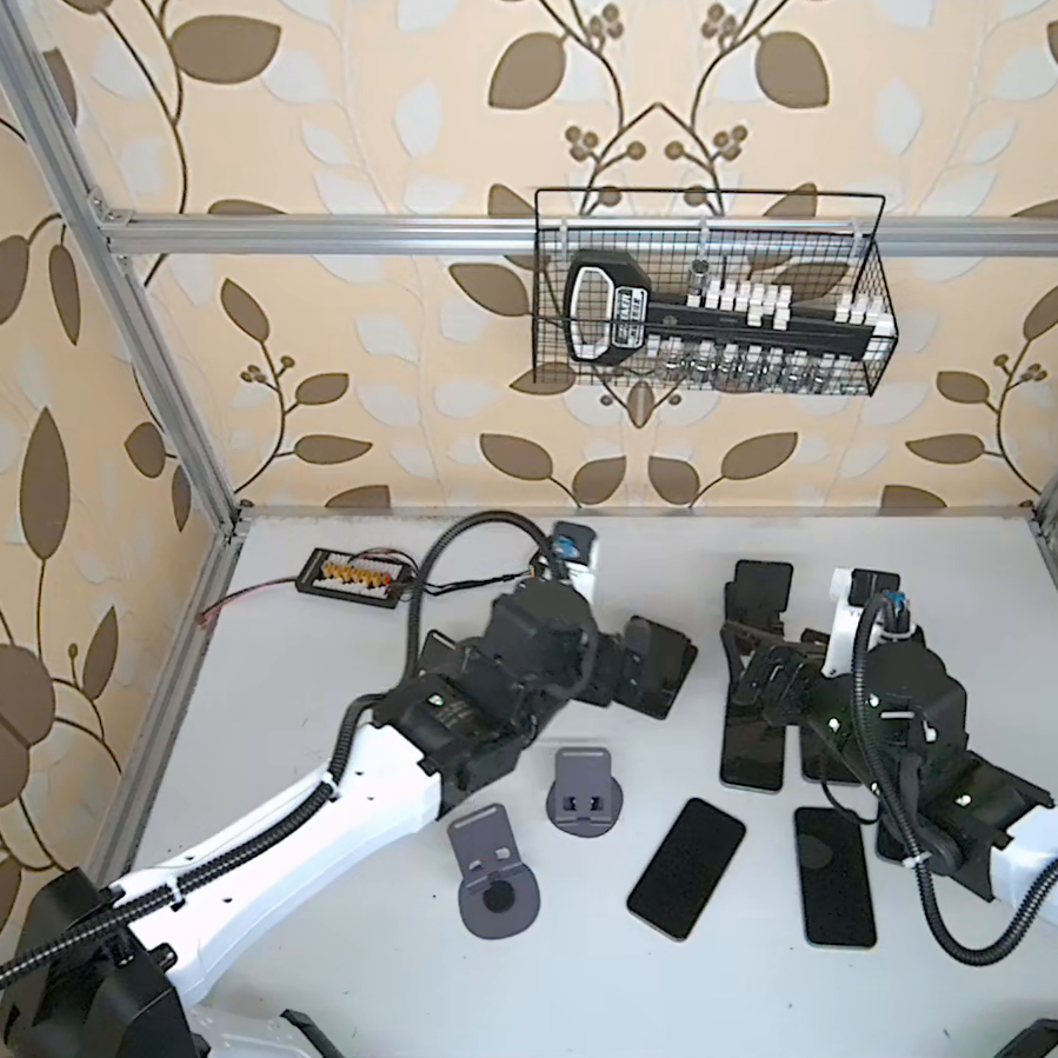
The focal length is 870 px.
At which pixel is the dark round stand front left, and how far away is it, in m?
(499, 895), 0.877 m
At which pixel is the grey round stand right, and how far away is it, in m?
(584, 799), 0.900 m
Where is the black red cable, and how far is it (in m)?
(283, 580), 1.144 m
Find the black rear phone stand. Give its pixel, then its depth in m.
(756, 598), 1.043 m
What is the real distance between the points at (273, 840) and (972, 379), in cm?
99.9
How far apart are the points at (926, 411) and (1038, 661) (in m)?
0.347
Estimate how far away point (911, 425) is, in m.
1.146
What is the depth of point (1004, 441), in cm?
117.0
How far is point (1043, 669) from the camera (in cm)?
106.2
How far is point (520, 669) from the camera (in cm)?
57.9
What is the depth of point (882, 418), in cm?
114.6
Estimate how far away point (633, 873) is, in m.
0.899
